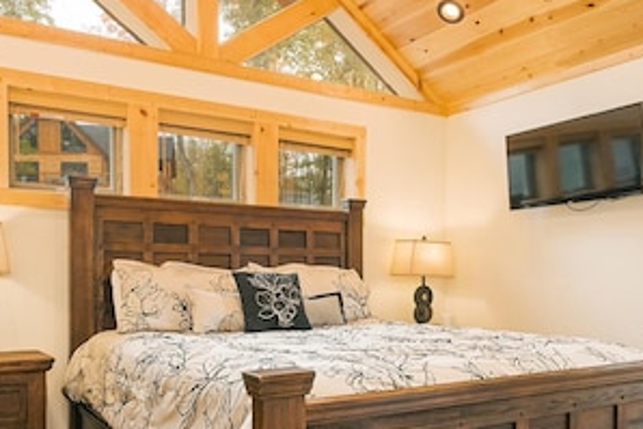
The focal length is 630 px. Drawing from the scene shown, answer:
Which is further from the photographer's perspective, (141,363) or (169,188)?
(169,188)

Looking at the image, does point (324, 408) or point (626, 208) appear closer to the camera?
point (324, 408)

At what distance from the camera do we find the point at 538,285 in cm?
454

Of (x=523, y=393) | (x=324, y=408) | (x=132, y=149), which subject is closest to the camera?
(x=324, y=408)

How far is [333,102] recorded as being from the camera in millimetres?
4814

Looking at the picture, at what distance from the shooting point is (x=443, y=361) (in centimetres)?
223

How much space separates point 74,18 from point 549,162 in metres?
3.19

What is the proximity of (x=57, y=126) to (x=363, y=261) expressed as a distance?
2.35 metres

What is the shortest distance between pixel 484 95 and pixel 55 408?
3.82 metres

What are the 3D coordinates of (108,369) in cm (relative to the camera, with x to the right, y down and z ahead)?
(-102, 74, 286)

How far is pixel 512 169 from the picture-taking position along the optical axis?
15.2 ft

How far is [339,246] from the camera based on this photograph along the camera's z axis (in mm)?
4575

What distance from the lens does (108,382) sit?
9.26ft

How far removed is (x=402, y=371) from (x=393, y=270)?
2740 millimetres

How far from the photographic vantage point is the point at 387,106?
5.10 m

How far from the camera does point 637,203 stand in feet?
13.2

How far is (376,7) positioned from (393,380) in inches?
141

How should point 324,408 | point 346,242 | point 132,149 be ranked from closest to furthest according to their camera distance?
point 324,408 → point 132,149 → point 346,242

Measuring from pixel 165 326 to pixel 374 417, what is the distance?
5.65 ft

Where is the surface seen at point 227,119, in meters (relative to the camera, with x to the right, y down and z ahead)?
(-0.65, -0.63, 4.29)

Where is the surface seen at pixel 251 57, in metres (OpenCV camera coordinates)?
(-0.51, -1.09, 4.49)

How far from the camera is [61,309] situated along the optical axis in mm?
3549
